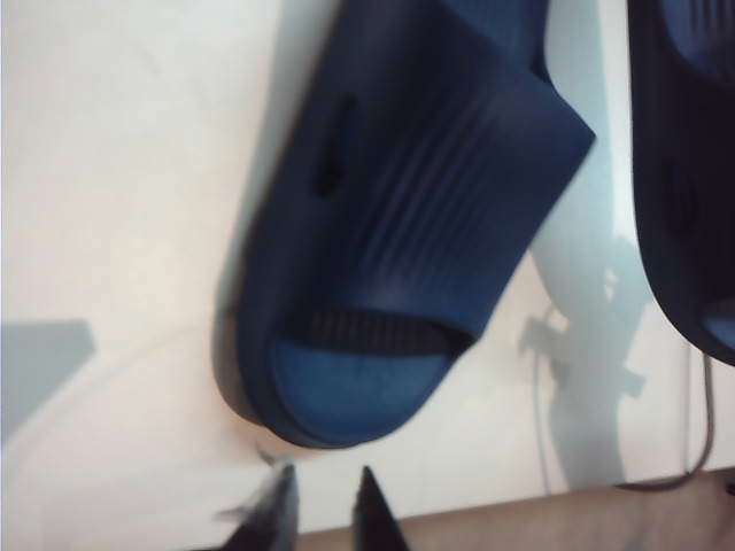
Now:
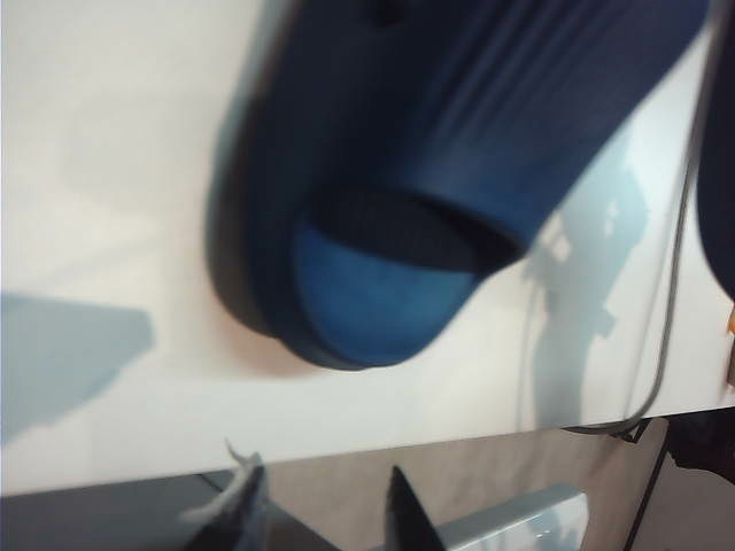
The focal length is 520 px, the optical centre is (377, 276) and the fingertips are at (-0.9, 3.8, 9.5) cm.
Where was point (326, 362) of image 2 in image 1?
[309, 444]
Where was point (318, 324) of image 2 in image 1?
[297, 414]
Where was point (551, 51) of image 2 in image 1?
[441, 195]
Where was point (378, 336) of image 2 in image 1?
[357, 418]
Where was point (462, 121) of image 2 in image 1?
[379, 256]
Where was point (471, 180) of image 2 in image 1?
[399, 294]
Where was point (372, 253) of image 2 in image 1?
[347, 352]
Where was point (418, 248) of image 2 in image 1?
[389, 342]
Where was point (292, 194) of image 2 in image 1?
[267, 320]
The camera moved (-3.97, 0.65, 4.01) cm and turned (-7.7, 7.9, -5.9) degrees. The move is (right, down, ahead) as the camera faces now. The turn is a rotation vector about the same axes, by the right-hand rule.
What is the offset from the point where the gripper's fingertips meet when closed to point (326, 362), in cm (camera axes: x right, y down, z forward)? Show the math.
In image 1: (309, 444)
Lens distortion: small
Without the rotation = (309, 444) rotated by (7.7, -7.9, 5.9) degrees = (224, 362)
Parallax in x = 224 - 326 = -102 px
Pixels from centre = 224 - 377 = -153 px
Depth = (focal length * move right - pixels from centre * move ahead) / parallax = (520 * (-3.97) - (-153) * 4.01) / (-102) = (-2064.4 - (-613.53)) / (-102) = -1450.87 / (-102) = 14.2 cm
Right of the camera = (x - centre x) * depth / focal length = (326 - 377) * 14.2 / 520 = -1.4 cm
Down from the camera = (y - centre y) * depth / focal length = (362 - 276) * 14.2 / 520 = 2.3 cm
From the fingertips = (right, down, depth) - fingertips = (-1.4, 2.3, 14.2) - (-0.9, 3.8, 9.5) = (-0.5, -1.5, 4.7) cm
Would the fingertips close on that exact spot? no
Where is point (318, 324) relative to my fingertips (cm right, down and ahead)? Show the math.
In image 1: (297, 414)
Lens distortion: small
Without the rotation = (297, 414) rotated by (7.7, -7.9, 5.9) degrees = (214, 332)
Parallax in x = 214 - 318 = -104 px
Pixels from centre = 214 - 377 = -163 px
Depth = (focal length * move right - pixels from centre * move ahead) / parallax = (520 * (-3.97) - (-163) * 4.01) / (-104) = (-2064.4 - (-653.63)) / (-104) = -1410.77 / (-104) = 13.6 cm
Right of the camera = (x - centre x) * depth / focal length = (318 - 377) * 13.6 / 520 = -1.5 cm
Down from the camera = (y - centre y) * depth / focal length = (324 - 276) * 13.6 / 520 = 1.3 cm
From the fingertips = (right, down, depth) - fingertips = (-1.5, 1.3, 13.6) - (-0.9, 3.8, 9.5) = (-0.6, -2.5, 4.1) cm
Would the fingertips close on that exact spot? no
